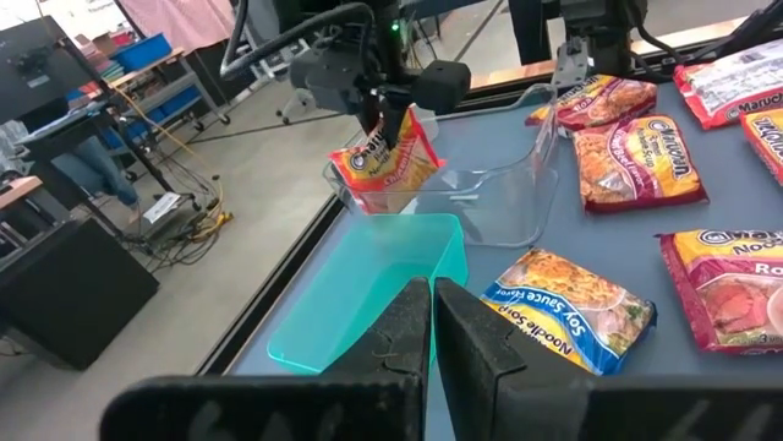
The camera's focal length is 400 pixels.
- gripper-frame up/down to the yellow-and-blue packet at (x=569, y=308): 107 mm down
- the red-and-yellow noodle packet at (x=384, y=172) forward offset from fingertips along the gripper's pointing direction: 313 mm
- left/right shift for the red ramen packet at (x=724, y=263): 221 mm right
- the red-and-yellow noodle packet at (x=384, y=172) side-to-side offset from the jaws: 22 mm left
